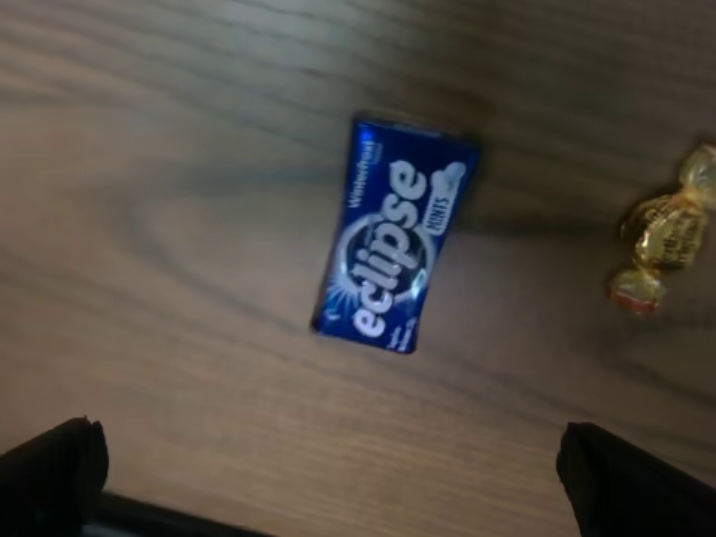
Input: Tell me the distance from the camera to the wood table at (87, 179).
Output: 0.179 m
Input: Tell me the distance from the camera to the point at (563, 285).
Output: 0.179 m
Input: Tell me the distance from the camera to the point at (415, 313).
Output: 0.180 m
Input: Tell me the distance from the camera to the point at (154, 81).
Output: 0.161 m
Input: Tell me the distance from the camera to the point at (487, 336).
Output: 0.190 m
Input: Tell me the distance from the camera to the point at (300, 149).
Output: 0.167 m
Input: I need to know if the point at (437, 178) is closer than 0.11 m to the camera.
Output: no
